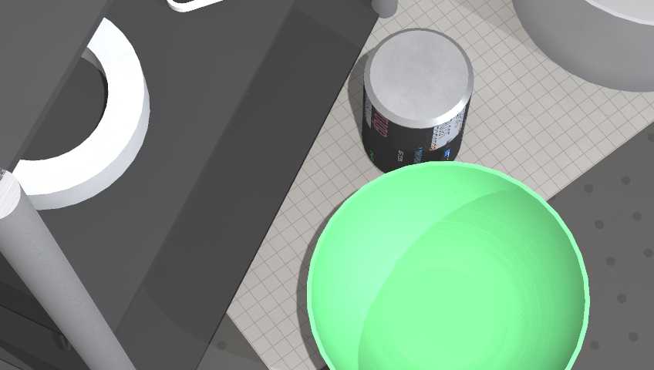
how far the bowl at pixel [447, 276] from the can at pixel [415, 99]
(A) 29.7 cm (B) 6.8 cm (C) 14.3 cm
C
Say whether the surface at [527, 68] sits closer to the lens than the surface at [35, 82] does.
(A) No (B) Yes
A
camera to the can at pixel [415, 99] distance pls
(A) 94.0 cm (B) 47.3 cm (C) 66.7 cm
A
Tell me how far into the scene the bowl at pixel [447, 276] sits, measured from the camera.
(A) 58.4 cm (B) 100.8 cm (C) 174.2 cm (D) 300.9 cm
B
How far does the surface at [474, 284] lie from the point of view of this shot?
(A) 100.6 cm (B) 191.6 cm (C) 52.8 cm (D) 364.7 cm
A
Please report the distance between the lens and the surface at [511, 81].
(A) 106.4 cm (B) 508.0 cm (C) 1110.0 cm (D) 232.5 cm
A
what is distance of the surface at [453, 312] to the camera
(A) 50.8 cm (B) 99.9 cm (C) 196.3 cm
B
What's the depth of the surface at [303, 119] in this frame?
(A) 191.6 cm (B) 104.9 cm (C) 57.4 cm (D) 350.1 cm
B
